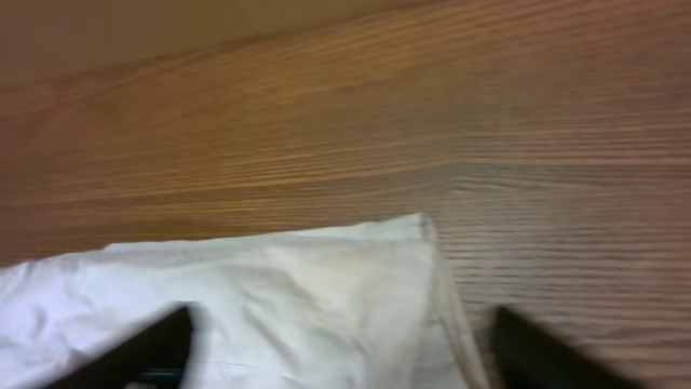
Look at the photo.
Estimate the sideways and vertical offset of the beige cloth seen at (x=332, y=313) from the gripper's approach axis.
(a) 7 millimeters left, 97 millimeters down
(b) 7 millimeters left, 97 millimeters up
a

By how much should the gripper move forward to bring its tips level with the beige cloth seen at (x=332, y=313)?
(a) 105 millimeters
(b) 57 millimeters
a

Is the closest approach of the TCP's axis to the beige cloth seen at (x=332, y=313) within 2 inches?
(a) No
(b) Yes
a

